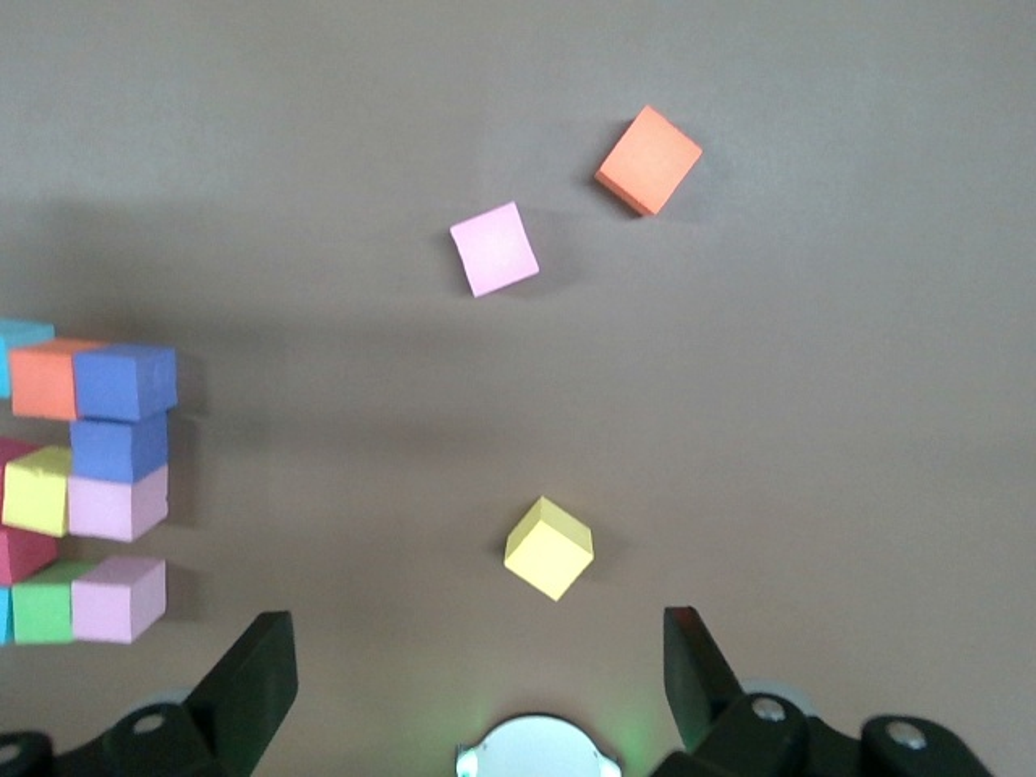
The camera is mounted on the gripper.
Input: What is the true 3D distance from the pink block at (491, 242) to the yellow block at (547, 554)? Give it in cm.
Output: Approx. 29 cm.
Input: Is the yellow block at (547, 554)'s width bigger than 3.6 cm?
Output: Yep.
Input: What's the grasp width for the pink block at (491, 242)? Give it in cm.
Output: Approx. 6 cm.
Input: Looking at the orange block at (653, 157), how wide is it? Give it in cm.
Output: Approx. 6 cm.
